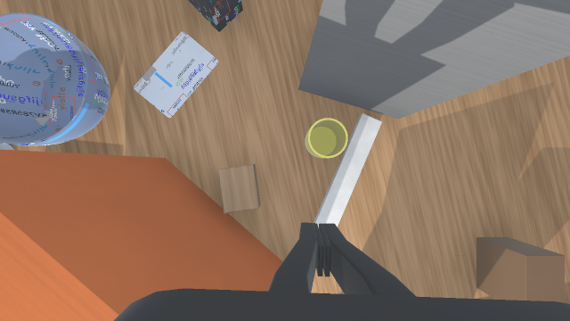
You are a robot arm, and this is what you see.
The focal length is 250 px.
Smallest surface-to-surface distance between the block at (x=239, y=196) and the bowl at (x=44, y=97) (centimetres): 12.4
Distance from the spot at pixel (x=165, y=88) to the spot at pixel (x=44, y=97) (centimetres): 13.0
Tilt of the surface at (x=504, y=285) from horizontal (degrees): 90
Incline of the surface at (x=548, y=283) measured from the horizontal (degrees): 0
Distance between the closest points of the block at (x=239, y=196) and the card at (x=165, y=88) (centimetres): 8.2
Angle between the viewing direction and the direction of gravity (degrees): 2
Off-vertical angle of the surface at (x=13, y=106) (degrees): 27
